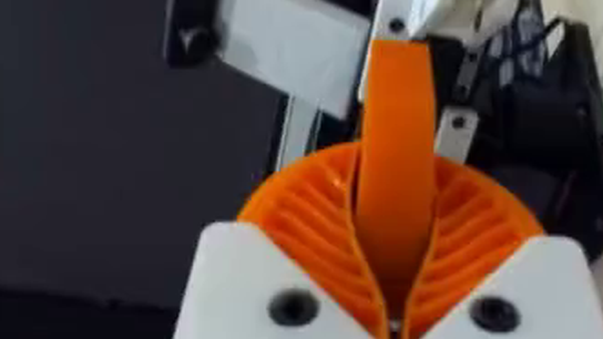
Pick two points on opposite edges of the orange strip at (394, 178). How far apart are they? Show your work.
True size ~ 2.0 cm
Edge pixels: (357, 178), (434, 178)
Apparent size = 434 - 357 = 77 px
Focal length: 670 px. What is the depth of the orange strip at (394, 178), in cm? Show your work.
Depth = focal length * true size / apparent size = 670 * 2.0 / 77 = 17.4 cm
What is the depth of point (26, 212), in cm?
213.1
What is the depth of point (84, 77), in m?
2.452
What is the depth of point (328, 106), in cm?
38.7
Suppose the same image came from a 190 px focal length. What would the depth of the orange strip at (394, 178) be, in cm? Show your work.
Depth = focal length * true size / apparent size = 190 * 2.0 / 77 = 4.9 cm
